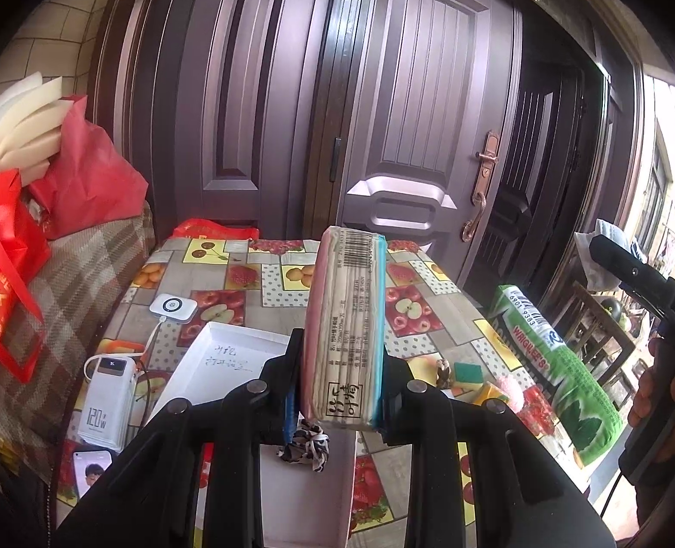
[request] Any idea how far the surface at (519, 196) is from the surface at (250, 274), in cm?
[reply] About 187.4 centimetres, straight-line.
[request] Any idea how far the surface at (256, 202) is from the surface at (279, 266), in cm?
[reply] About 40.2 centimetres, straight-line.
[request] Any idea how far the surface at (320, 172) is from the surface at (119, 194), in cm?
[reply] About 58.4 centimetres, straight-line.
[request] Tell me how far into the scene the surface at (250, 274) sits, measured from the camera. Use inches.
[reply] 23.5 inches, roughly.
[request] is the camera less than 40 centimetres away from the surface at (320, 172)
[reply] no
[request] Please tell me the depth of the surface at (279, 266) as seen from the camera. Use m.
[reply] Around 0.641 metres.
